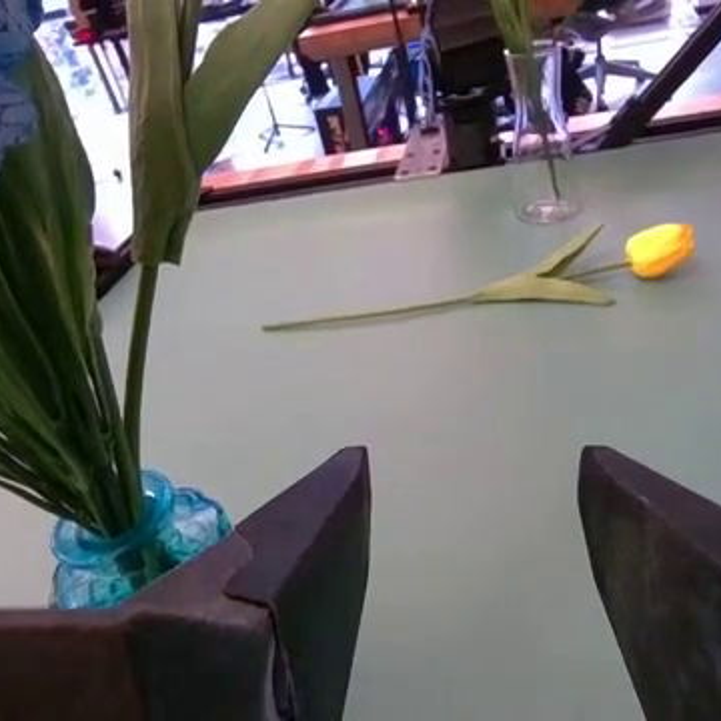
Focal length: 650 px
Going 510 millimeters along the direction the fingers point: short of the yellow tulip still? no
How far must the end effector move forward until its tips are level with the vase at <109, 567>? approx. 58 millimeters
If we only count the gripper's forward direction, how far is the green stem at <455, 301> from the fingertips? approx. 384 millimeters
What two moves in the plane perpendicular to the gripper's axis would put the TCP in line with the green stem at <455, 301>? 19 millimeters to the right / 66 millimeters down
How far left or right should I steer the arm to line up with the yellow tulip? 161 millimeters to the right
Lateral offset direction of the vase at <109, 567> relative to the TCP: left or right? left
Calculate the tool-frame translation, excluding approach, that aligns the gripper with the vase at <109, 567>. 98 millimeters to the left / 62 millimeters down
